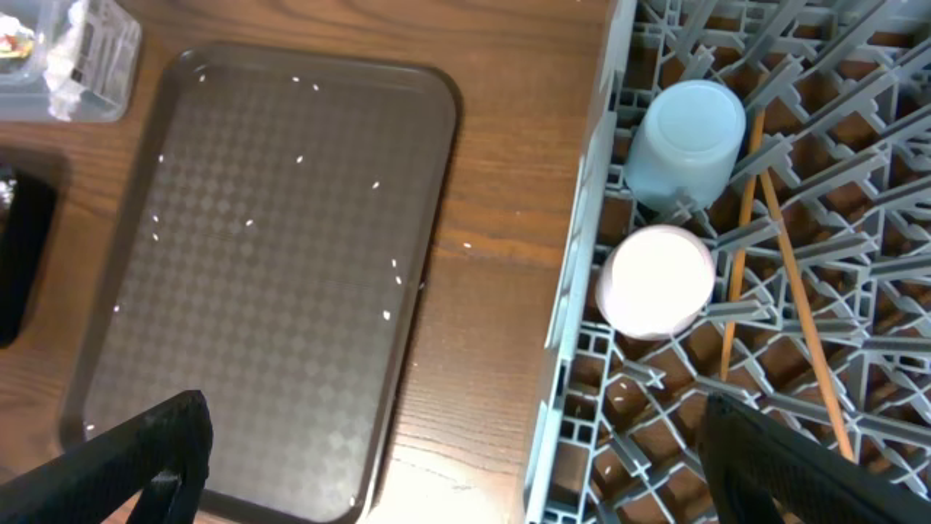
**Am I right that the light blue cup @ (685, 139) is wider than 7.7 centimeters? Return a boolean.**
false

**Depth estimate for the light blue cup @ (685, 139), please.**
The estimated depth of the light blue cup @ (685, 139) from the camera is 28.2 centimeters.

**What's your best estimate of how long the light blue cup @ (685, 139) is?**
In real life, the light blue cup @ (685, 139) is about 9.3 centimeters long.

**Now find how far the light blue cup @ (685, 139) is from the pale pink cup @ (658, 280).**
From the pale pink cup @ (658, 280) to the light blue cup @ (685, 139) it is 8.7 centimeters.

